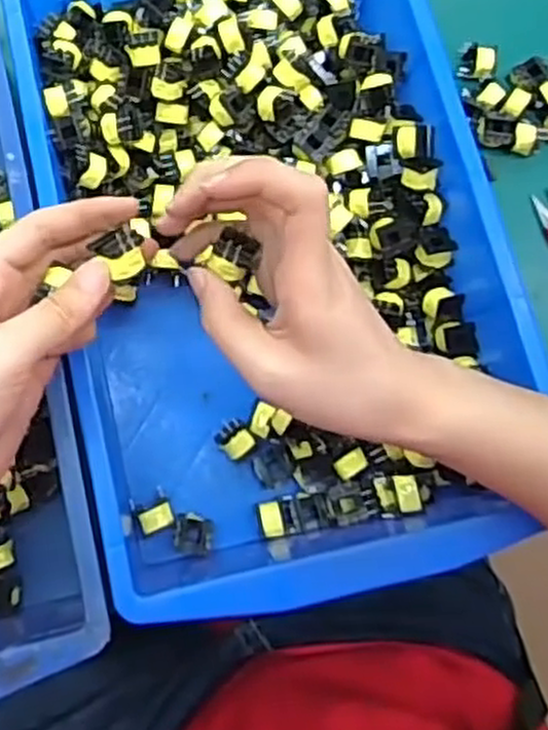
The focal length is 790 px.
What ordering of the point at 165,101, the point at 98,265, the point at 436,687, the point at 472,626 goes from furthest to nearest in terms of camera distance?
the point at 472,626, the point at 436,687, the point at 165,101, the point at 98,265

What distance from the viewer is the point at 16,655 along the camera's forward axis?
0.376 metres

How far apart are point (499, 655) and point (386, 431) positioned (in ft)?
1.173

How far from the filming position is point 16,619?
1.453 feet

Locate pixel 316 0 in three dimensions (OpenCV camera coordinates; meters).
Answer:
(0.026, -0.220, 0.455)

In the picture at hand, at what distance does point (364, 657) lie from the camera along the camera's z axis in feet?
1.874

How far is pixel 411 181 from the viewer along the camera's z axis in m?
0.441

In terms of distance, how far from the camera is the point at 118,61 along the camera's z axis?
426 millimetres

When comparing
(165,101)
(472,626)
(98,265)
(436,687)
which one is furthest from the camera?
(472,626)

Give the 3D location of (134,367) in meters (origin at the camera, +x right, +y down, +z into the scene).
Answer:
(-0.083, -0.001, 0.471)

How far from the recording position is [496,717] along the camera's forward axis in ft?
1.819

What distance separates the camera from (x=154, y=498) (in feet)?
1.523

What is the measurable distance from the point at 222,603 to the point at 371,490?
0.107 metres

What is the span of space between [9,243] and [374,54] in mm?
245

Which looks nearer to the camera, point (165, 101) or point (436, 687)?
point (165, 101)

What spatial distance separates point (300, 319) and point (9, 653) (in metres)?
0.206

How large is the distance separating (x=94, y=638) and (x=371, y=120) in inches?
11.83

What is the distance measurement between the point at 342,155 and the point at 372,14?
10.5 cm

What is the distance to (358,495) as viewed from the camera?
1.472 feet

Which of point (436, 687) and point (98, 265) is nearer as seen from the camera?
point (98, 265)

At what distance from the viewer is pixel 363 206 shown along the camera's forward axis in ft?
1.462

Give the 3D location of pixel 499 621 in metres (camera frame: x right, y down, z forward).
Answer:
(0.163, 0.183, 0.655)

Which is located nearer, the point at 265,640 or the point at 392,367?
the point at 392,367
